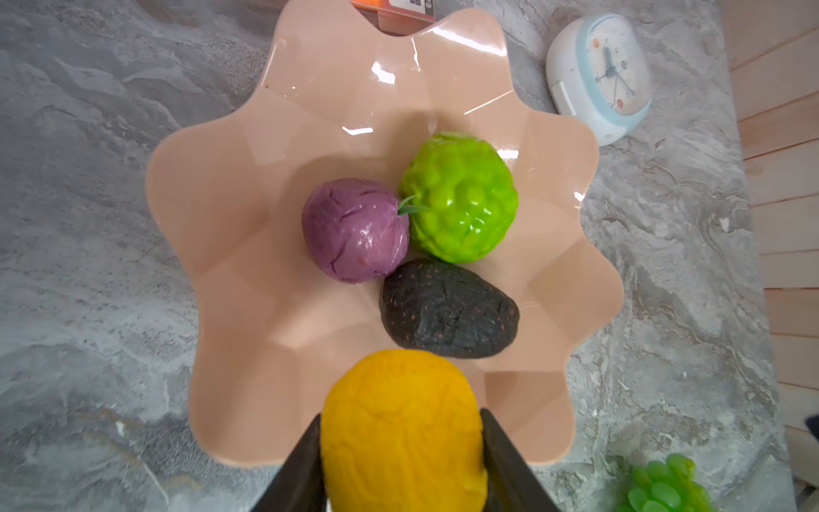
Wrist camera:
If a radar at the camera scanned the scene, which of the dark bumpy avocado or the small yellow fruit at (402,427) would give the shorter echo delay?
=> the small yellow fruit
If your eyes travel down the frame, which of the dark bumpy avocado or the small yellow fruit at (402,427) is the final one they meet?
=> the small yellow fruit
